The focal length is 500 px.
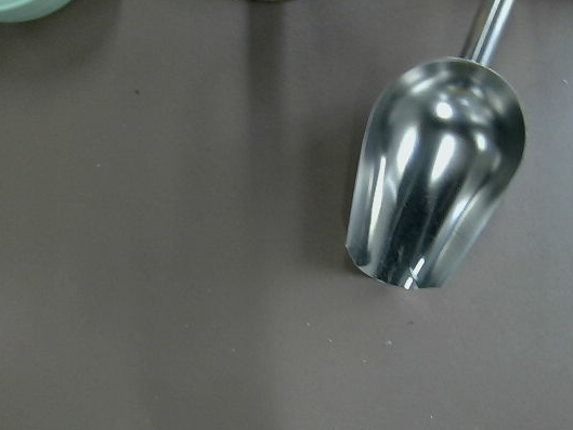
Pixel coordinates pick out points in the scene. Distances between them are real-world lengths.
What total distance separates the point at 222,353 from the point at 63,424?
0.390ft

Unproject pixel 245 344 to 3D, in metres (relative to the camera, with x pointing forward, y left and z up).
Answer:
(0.344, 0.028, -0.090)

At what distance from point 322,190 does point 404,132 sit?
68mm

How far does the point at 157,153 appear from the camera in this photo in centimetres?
35.4

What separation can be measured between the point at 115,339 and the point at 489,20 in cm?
31.9

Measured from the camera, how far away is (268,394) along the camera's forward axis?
342mm

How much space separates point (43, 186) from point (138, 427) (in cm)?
17.9

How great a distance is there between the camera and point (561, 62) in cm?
35.0

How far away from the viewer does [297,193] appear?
350mm

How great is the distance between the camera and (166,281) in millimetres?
348

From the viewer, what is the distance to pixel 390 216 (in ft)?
1.07

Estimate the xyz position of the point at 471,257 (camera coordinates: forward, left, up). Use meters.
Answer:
(0.344, -0.129, -0.029)

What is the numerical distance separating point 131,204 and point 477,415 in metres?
0.28

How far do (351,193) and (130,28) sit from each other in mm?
194

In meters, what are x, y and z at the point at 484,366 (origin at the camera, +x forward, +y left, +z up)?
(0.339, -0.136, -0.105)

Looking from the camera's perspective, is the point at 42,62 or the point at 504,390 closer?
the point at 504,390

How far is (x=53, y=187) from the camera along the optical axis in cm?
35.4

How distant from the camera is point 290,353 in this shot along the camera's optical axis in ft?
1.12

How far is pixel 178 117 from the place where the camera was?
0.35 meters
